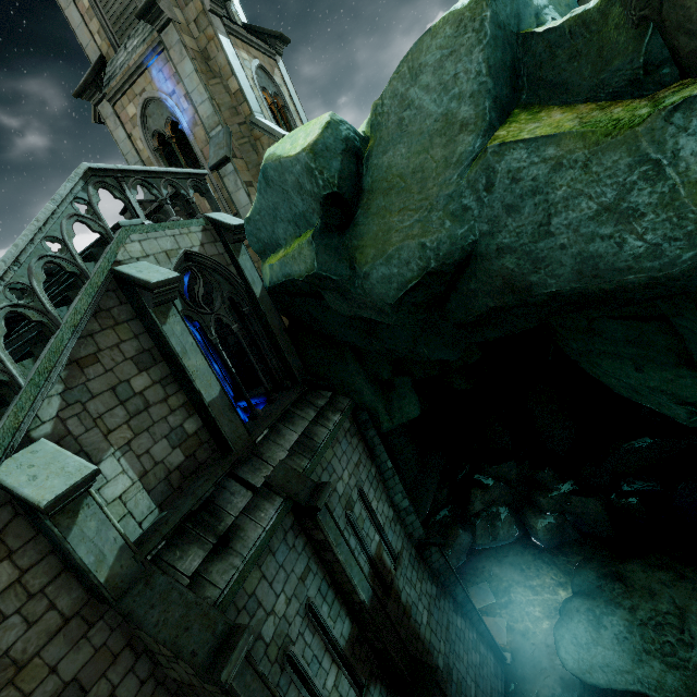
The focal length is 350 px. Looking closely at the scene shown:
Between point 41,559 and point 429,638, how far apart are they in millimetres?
11475

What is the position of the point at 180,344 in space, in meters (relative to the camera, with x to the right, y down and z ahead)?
(-3.54, -0.08, 7.34)

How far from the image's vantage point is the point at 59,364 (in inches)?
226

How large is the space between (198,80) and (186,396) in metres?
11.2

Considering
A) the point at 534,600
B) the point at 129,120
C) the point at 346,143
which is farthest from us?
the point at 534,600

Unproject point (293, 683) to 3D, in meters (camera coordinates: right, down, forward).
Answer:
(-1.07, 6.54, 6.80)

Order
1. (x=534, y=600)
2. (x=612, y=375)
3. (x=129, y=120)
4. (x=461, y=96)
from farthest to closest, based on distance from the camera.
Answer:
1. (x=534, y=600)
2. (x=129, y=120)
3. (x=612, y=375)
4. (x=461, y=96)

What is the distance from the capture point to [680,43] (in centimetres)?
311

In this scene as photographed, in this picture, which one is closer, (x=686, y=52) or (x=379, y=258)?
(x=686, y=52)

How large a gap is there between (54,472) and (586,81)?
8241 mm

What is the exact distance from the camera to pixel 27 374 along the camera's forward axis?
543 cm

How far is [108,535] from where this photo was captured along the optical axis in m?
5.37

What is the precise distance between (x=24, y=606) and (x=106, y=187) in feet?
24.0

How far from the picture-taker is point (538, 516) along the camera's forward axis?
62.4ft

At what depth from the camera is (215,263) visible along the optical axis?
9.17m

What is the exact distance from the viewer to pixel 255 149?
12.9 metres

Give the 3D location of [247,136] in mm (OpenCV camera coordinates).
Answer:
(-3679, -7735, 12727)

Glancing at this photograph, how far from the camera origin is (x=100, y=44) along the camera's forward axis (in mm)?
13500

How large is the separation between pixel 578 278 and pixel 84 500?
291 inches

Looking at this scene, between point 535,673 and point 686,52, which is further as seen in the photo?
point 535,673

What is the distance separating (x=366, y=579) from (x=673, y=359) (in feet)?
28.3

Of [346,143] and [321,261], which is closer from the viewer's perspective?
[346,143]

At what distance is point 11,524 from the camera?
15.8 feet
